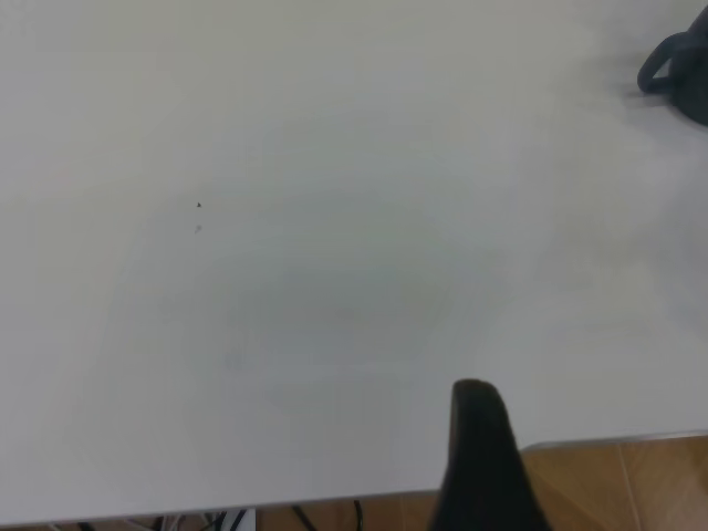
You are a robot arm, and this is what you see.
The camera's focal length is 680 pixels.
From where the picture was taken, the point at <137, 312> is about 20 inches away.
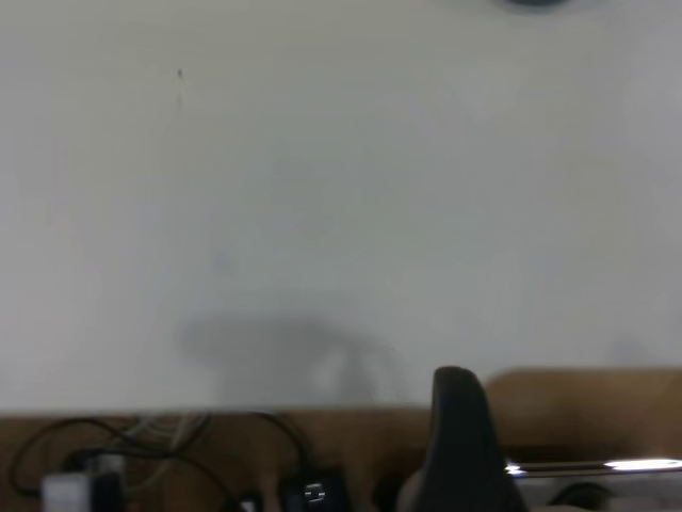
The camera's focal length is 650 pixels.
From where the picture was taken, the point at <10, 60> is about 19 inches away.
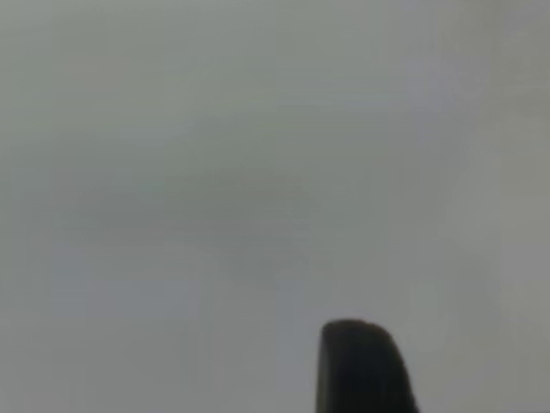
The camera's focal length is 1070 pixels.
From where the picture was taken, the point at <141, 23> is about 21 inches away.
